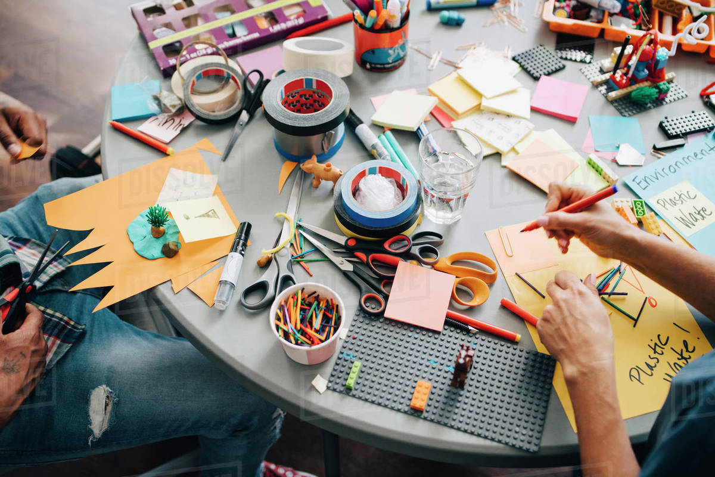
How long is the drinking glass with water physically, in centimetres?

I'd say 11.7cm.

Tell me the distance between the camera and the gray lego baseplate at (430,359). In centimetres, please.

Roughly 70.9cm from the viewpoint.

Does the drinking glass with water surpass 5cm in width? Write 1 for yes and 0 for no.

1

